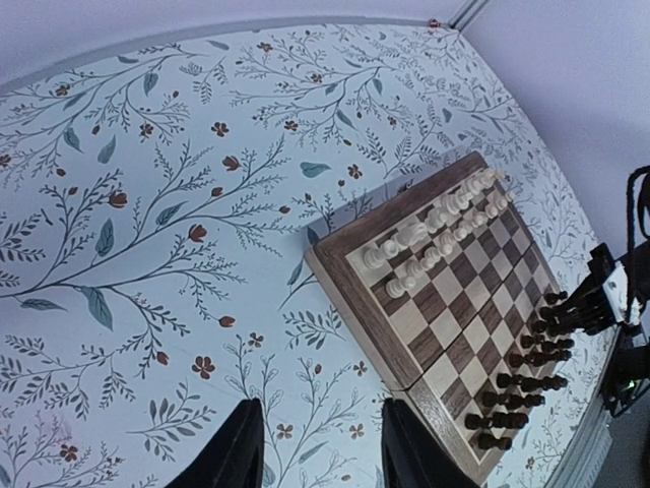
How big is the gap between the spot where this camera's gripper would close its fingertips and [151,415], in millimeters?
181

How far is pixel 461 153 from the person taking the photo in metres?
0.443

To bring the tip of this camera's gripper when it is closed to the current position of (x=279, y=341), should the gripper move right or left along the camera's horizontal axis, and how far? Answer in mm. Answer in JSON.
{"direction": "left", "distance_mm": 34}

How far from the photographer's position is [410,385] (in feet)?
0.865

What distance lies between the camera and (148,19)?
1.018 feet

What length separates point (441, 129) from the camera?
17.41 inches

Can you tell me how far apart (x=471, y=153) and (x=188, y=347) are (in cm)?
39.2

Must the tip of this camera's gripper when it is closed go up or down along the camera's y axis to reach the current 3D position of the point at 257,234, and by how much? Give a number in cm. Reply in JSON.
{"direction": "up", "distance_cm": 5.6}

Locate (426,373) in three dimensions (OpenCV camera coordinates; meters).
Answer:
(0.089, 0.115, 0.273)

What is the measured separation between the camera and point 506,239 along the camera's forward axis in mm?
377

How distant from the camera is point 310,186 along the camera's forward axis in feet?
1.064

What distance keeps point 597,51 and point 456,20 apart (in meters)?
0.326

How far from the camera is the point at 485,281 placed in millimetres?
339

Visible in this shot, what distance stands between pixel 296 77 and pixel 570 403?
0.574 meters

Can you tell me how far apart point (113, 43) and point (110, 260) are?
260 mm

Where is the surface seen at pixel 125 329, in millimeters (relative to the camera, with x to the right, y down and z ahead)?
(-144, 66, 220)

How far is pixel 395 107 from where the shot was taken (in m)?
0.421

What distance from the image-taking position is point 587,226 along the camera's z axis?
55.6 centimetres

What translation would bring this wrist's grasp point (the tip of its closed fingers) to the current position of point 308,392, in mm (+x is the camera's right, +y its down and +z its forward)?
(-11, 70, 162)

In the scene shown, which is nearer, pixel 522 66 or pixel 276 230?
pixel 276 230

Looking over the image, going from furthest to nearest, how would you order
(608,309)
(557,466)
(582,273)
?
(582,273) → (557,466) → (608,309)

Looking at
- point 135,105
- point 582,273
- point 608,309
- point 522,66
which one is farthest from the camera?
point 522,66

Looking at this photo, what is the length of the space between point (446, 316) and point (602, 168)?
554 mm

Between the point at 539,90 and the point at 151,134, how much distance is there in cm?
72.2

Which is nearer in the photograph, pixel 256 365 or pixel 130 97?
pixel 256 365

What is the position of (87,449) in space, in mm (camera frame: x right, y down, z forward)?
(-167, 150, 176)

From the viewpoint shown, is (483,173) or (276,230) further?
(483,173)
